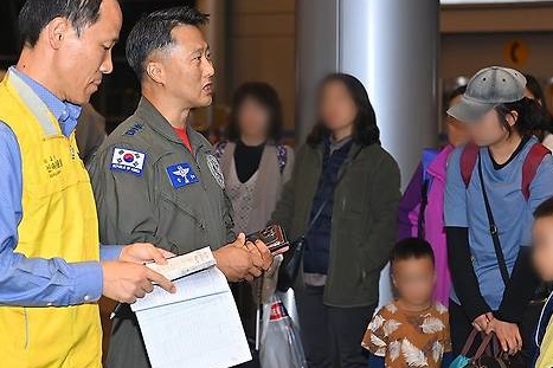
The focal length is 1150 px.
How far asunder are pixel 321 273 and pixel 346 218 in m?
0.31

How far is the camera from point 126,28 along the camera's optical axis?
19661mm

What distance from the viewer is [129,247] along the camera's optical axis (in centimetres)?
275

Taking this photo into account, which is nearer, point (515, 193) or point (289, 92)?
point (515, 193)

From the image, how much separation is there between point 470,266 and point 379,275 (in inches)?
42.7

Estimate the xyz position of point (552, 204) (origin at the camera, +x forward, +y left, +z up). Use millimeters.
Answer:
(3610, -864, -63)

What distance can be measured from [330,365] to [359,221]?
734 mm

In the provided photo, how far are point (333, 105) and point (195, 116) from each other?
281 inches

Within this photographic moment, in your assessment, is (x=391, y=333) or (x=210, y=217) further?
(x=391, y=333)

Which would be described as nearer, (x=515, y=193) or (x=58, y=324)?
(x=58, y=324)

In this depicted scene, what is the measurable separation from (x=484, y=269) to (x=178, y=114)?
1.60 m

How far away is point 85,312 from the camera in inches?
105

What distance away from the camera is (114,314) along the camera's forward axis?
3219 millimetres

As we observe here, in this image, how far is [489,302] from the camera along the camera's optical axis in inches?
172

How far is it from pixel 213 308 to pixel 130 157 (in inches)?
20.7

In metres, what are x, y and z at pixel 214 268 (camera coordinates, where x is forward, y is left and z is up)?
(2.94, 0.16, -0.21)

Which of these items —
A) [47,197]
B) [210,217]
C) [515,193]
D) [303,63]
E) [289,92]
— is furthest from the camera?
[289,92]

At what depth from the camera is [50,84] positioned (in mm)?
2655

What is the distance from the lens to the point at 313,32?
20.4 feet

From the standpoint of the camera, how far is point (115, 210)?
316 cm

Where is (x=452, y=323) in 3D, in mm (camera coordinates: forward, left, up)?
(4580, -702, -556)

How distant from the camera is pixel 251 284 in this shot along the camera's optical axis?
5457 millimetres

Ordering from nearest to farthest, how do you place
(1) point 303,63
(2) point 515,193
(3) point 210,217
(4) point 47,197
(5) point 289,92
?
1. (4) point 47,197
2. (3) point 210,217
3. (2) point 515,193
4. (1) point 303,63
5. (5) point 289,92
